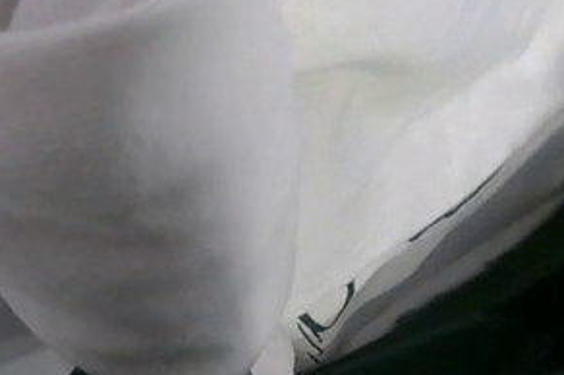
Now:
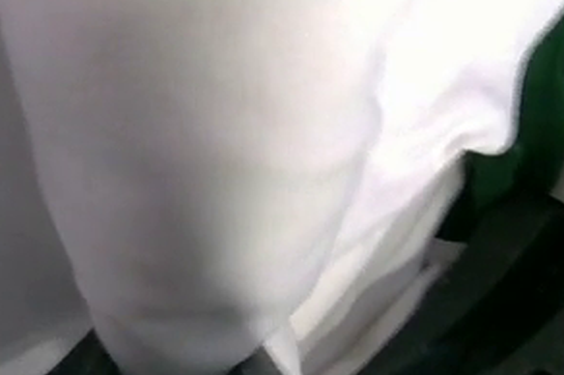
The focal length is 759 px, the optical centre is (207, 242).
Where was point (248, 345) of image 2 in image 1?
moved
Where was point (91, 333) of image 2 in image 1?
on the gripper
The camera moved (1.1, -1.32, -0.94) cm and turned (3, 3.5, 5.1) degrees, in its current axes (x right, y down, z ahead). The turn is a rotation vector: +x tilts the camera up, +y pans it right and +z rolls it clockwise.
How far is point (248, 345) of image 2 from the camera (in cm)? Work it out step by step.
In image 1: it moved, so can't triangulate
Estimated depth ≈ 12.2 cm
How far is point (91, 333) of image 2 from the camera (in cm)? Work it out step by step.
In image 1: it moves with the camera, so can't triangulate
Estimated depth ≈ 13.0 cm
